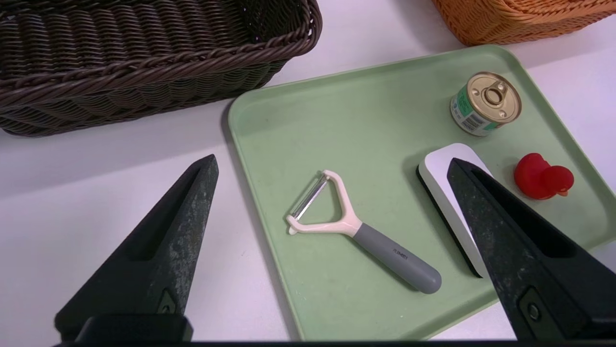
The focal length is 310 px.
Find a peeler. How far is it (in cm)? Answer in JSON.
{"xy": [422, 276], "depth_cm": 26.2}
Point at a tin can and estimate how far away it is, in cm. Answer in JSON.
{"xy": [486, 104], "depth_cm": 33.2}
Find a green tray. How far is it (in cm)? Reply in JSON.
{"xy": [353, 123], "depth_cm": 33.2}
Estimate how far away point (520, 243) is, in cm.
7.9
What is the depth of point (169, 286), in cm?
7.6
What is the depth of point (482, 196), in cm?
9.6
